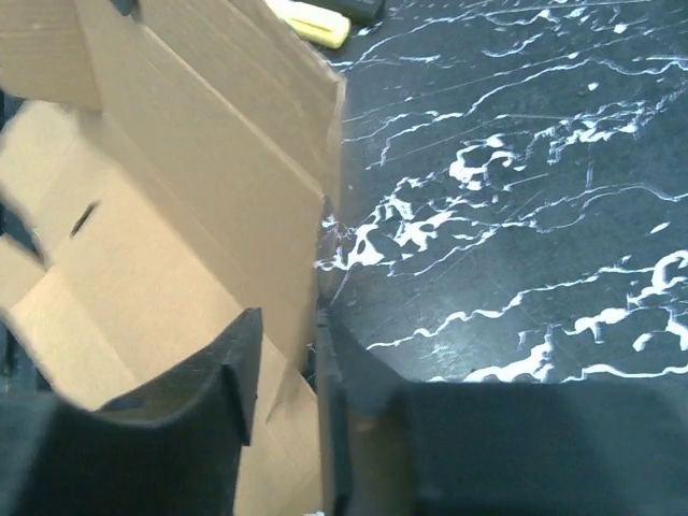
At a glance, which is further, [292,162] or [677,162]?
[677,162]

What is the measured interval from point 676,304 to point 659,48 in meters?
0.171

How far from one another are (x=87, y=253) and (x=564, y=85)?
349 mm

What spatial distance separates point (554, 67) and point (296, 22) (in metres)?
0.184

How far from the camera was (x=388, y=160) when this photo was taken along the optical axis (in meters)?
0.320

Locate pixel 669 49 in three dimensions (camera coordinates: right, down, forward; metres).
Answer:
(0.211, -0.136, 0.319)

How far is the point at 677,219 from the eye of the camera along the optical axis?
0.942 ft

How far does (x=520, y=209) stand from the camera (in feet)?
0.983

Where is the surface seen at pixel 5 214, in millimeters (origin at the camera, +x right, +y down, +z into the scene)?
(-271, -35, 352)

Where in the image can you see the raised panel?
(208,182)

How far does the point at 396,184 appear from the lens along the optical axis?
314 millimetres

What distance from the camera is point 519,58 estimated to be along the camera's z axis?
0.331 meters

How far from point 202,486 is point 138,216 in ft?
0.929

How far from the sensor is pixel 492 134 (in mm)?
316

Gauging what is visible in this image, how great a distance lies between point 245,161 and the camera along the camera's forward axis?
0.585 ft

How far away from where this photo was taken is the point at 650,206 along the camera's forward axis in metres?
0.291

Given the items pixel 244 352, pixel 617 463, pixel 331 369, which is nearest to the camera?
pixel 617 463

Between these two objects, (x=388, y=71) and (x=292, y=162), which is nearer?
(x=292, y=162)
